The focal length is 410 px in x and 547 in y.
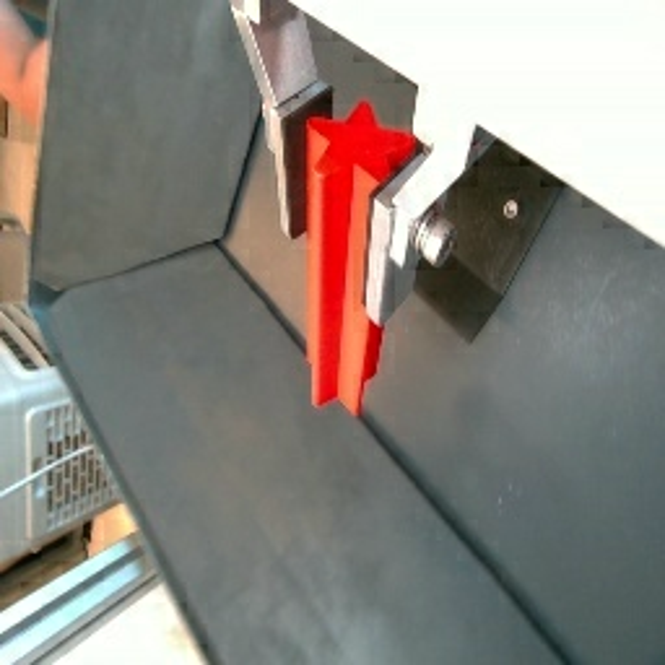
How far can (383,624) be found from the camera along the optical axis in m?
0.33

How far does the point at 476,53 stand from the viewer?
0.226ft

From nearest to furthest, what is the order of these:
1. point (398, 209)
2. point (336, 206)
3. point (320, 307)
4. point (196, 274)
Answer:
point (398, 209) → point (336, 206) → point (320, 307) → point (196, 274)

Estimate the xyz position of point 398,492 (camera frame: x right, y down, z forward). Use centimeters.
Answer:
(6.7, 10.9, 36.9)

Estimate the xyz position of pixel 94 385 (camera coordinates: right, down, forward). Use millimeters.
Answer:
(-256, 44, 447)

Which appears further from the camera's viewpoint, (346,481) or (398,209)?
(346,481)

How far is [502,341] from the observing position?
12.76 inches

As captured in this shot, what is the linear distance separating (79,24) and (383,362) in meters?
0.39

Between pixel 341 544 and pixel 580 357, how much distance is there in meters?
0.22

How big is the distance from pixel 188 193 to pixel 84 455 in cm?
80.5

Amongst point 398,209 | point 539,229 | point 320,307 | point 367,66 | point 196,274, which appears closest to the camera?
point 398,209

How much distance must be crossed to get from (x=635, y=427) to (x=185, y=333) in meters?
0.42

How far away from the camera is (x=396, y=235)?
0.353 ft

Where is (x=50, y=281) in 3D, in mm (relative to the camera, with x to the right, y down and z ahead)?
(-343, -48, 502)

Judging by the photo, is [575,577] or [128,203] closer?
[575,577]

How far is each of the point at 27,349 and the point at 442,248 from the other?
44.64 inches

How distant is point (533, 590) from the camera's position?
329 mm

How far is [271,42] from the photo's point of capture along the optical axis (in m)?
0.12

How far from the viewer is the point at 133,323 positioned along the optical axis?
1.550ft

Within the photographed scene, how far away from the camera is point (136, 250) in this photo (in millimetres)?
492

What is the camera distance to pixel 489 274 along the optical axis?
0.32 meters

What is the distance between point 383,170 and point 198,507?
340mm

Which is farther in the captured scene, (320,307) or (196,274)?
(196,274)
